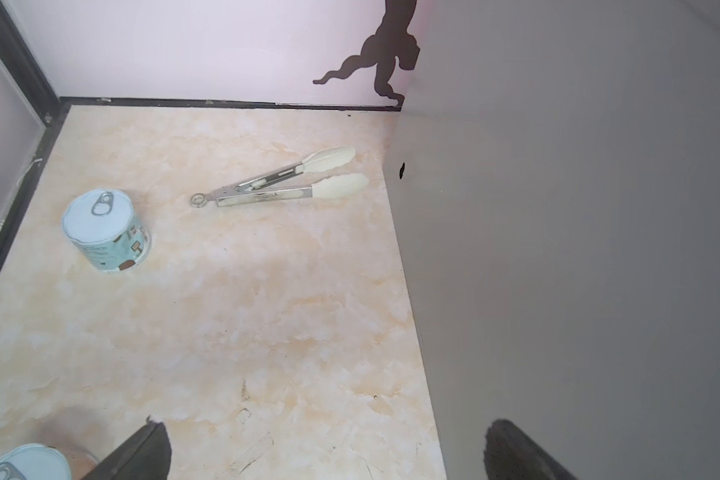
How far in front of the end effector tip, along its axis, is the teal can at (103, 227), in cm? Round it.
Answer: 29 cm or so.
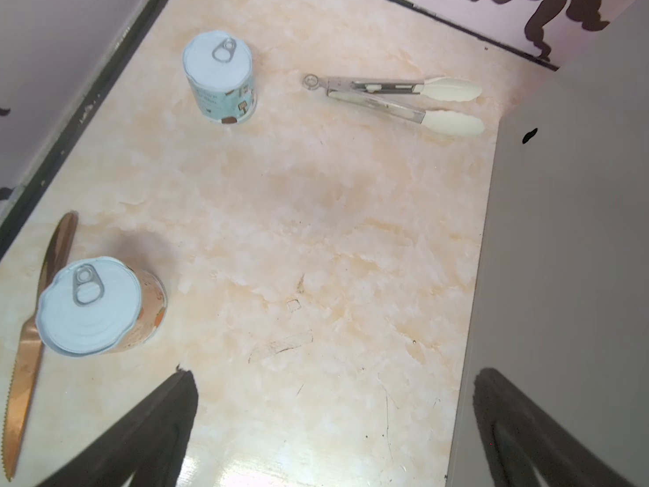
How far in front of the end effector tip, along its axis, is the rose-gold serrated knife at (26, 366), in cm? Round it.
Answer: 13 cm or so.
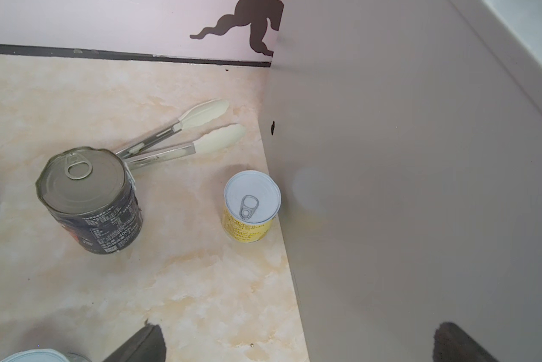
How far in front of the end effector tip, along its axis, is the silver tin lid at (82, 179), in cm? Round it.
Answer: 19 cm or so.
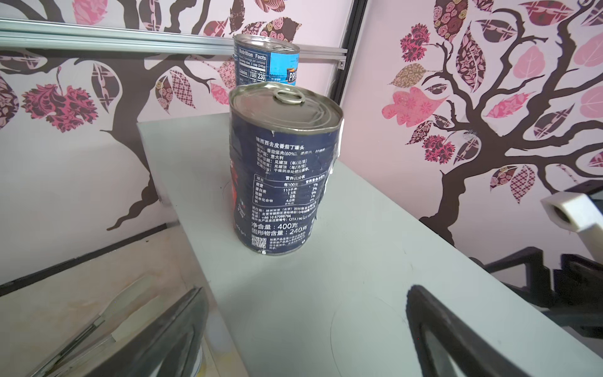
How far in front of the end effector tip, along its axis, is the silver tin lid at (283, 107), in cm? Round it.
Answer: 8 cm or so.
